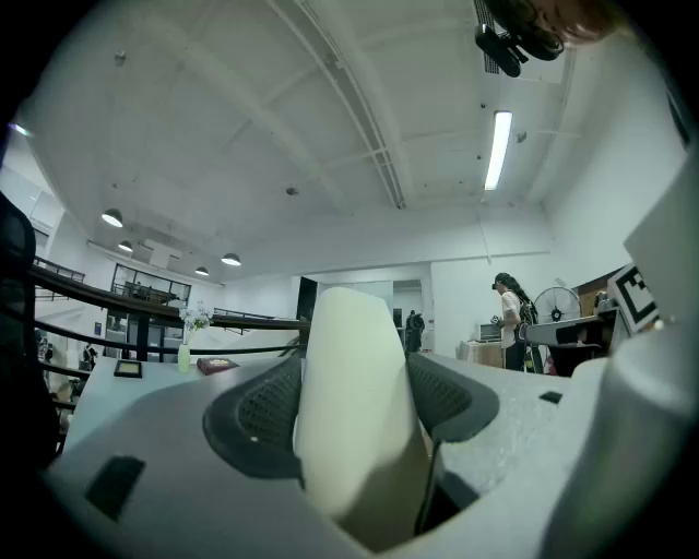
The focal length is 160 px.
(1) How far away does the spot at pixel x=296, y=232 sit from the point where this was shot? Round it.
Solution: 417 centimeters
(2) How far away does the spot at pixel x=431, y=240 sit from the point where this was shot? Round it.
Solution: 274 centimeters
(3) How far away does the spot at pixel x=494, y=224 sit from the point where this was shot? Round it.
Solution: 227 centimeters
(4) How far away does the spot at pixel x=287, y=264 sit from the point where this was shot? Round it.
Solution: 405 centimeters
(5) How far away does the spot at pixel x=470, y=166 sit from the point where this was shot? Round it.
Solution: 196 centimeters
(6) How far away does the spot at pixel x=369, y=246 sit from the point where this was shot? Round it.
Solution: 324 centimeters
